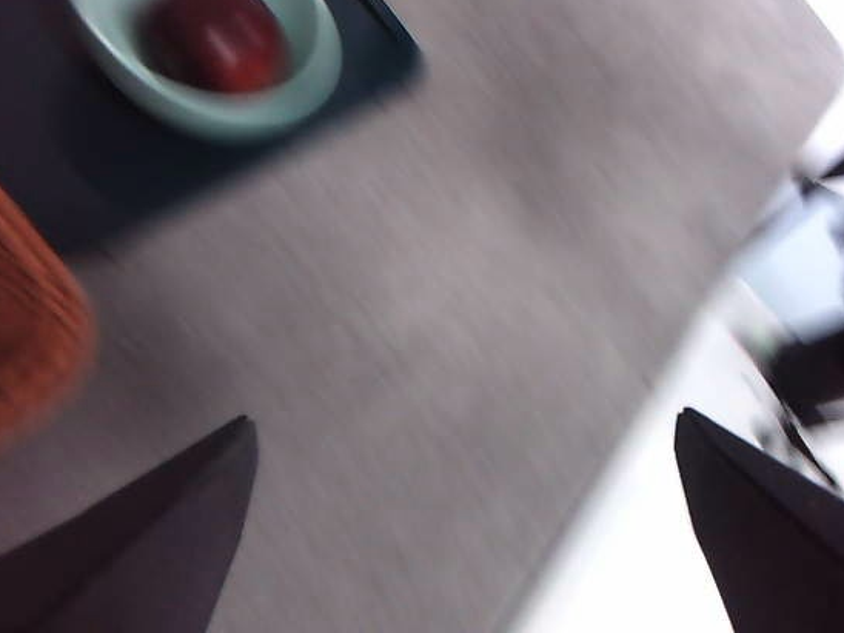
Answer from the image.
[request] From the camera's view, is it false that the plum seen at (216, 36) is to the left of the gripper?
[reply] no
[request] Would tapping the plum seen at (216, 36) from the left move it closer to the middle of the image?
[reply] yes
